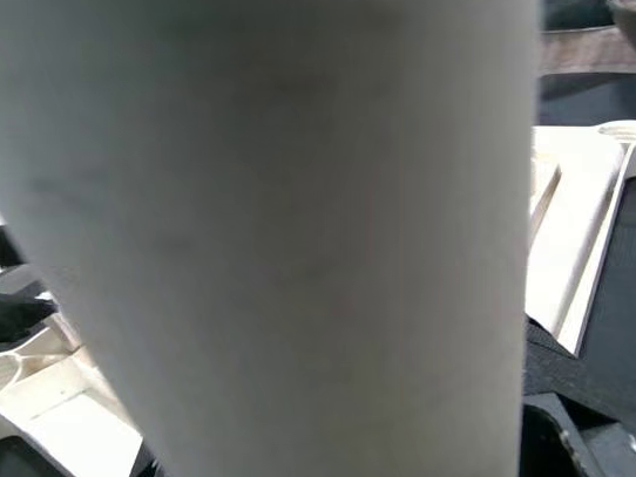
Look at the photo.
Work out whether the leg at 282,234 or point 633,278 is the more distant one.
point 633,278
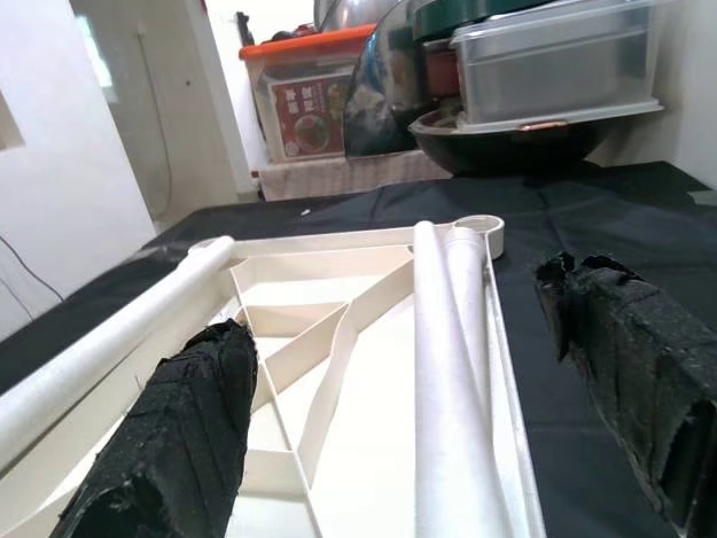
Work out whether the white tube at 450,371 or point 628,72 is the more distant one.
point 628,72
